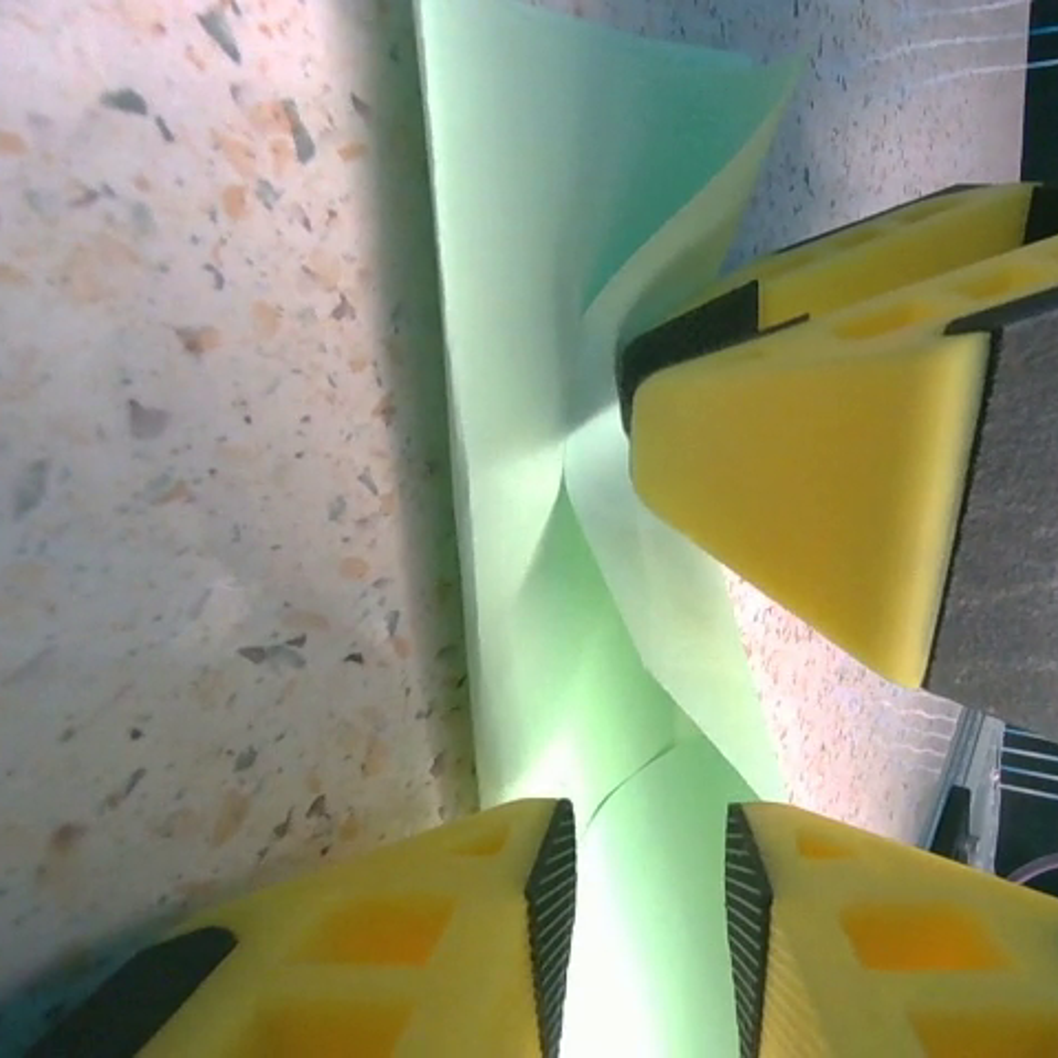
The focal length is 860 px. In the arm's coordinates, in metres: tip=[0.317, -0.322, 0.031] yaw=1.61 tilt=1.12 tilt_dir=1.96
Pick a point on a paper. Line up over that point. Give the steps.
Paper: at (596, 153)
Spot straight below the gripper: (492, 800)
Error right in the image ≈ 0.021 m
Error up in the image ≈ 0.078 m
Image right, in the arm's axes = (cos(yaw), sin(yaw)) = (cos(1.61), sin(1.61)) = (-0.039, 0.999)
Image up, in the arm's axes = (-sin(yaw), cos(yaw)) = (-0.999, -0.039)
Move = error right · image right + error up · image up = 0.021 · (-0.039, 0.999) + 0.078 · (-0.999, -0.039) = (-0.079, 0.018) m
Target = tip + move = (0.317, -0.322) + (-0.079, 0.018) = (0.238, -0.304) m
Length of the move = √((-0.079)² + 0.018²) = 0.081 m
Already lined up (within 0.02 m)? 0.081 ≥ 0.02, so no
